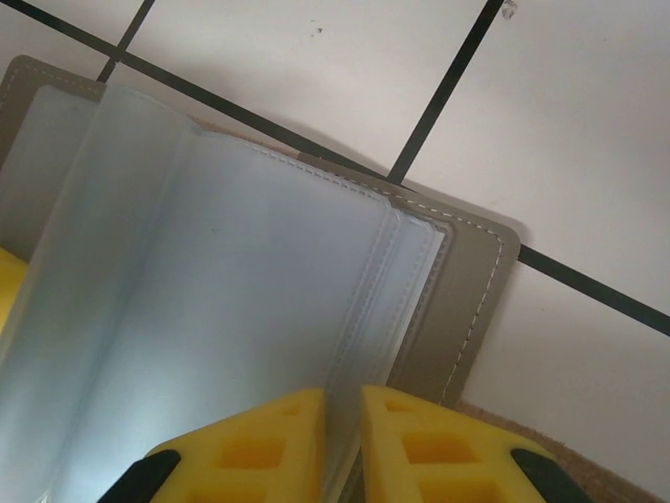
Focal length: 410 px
Prompt: Depth to the flat grey bifold card holder near <462, 304>, please. (Unit: mm) Digits only.
Response: 97

Prompt: When you look at this photo, can you tell me which of the two, point <297, 423> or point <623, 161>, is positioned farther away from the camera that took it?
Response: point <623, 161>

Prompt: Not the pixel distance, the real one: how far is the flat grey bifold card holder near <462, 304> from point <651, 403> (mm)? Digits only.
Response: 43

Prompt: how far apart point <529, 395> and point <489, 396>
(Unit: mm) Digits only.
Response: 8

Prompt: What is the Euclidean distance between point <297, 423> and point <79, 297> (mm)? Digits only.
Response: 76

Prompt: What distance is there between point <623, 161> and point <309, 59> (mm)? Digits only.
Response: 84

Prompt: Camera-to-point <651, 403> range (mm)? Digits only.
Response: 86

